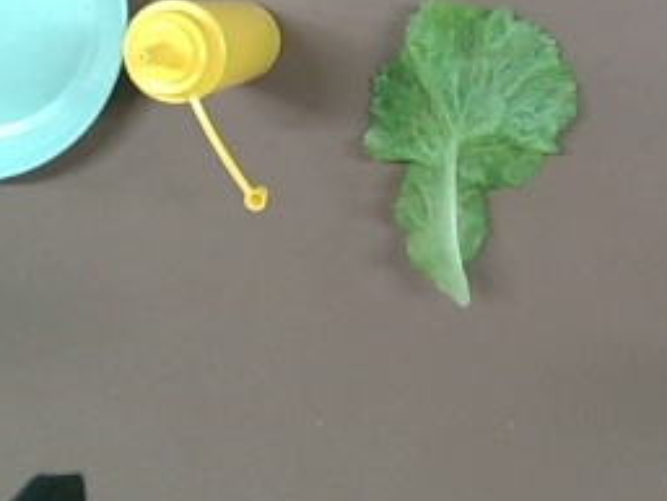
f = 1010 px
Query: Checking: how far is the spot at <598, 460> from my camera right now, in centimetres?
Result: 63.5 cm
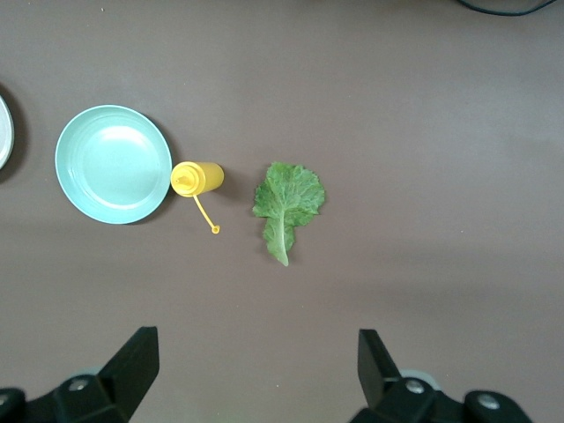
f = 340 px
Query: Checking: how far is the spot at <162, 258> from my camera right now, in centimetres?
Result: 62.1 cm
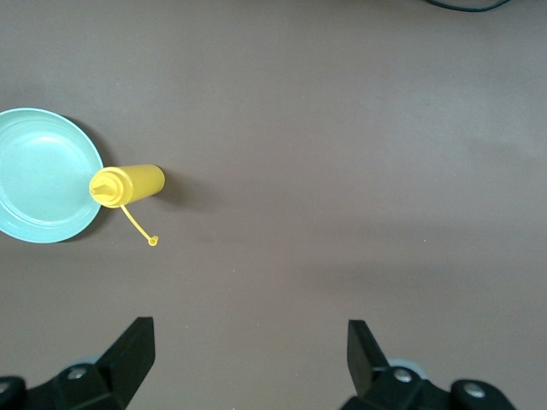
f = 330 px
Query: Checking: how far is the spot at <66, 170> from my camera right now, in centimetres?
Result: 49.9 cm
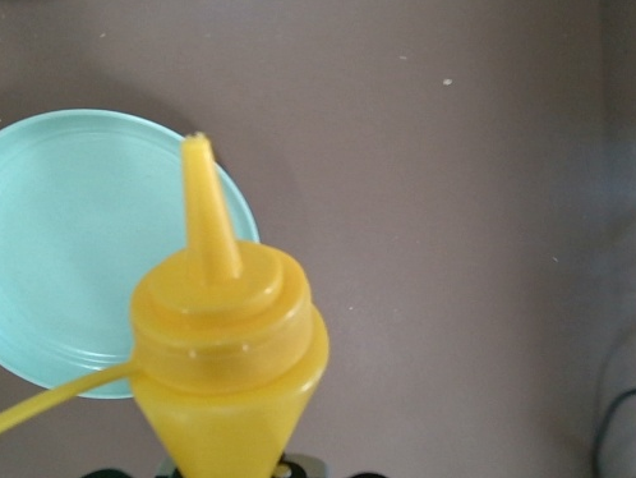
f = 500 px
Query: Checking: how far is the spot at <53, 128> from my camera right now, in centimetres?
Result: 27.4 cm
